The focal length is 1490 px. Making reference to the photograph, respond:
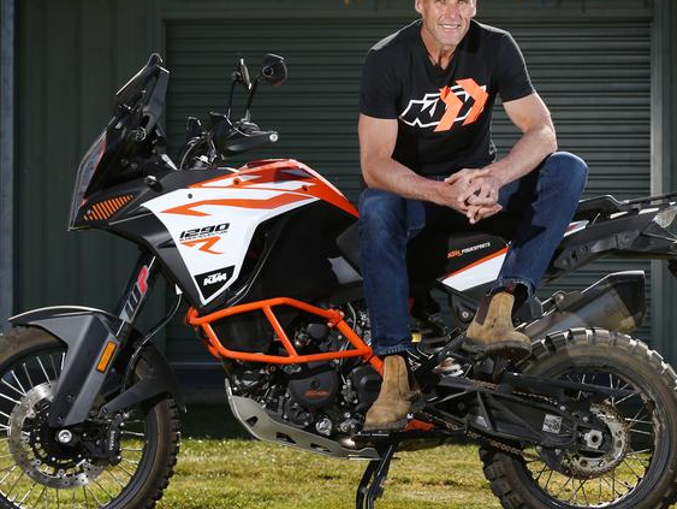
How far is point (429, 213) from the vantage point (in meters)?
5.12

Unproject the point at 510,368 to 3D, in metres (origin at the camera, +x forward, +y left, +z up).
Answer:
(5.21, -0.60, -0.40)

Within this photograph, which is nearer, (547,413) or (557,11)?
(547,413)

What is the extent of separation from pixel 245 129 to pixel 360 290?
0.71 metres

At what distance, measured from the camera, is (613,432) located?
204 inches

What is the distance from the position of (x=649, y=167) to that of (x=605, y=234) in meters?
6.58

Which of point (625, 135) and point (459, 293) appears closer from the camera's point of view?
point (459, 293)

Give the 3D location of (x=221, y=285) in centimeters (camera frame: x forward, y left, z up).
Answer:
(519, 41, -11)

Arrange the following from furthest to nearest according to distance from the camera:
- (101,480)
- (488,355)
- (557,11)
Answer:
(557,11)
(101,480)
(488,355)

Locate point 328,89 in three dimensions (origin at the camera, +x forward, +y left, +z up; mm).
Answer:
(11718, 76, 1297)

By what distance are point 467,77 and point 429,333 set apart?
91 centimetres

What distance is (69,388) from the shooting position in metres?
5.23

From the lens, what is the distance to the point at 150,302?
11775 millimetres

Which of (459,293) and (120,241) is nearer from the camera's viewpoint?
(459,293)

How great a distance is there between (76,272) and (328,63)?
2.58 meters

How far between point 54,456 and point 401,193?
153 centimetres

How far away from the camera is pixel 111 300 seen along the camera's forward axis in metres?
11.7

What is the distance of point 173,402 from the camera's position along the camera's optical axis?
17.6 feet

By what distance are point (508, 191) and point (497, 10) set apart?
258 inches

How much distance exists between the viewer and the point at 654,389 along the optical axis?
514 centimetres

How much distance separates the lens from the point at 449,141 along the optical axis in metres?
5.22

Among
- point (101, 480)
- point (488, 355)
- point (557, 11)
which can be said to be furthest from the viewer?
point (557, 11)

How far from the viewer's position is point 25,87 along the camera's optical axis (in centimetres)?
1179
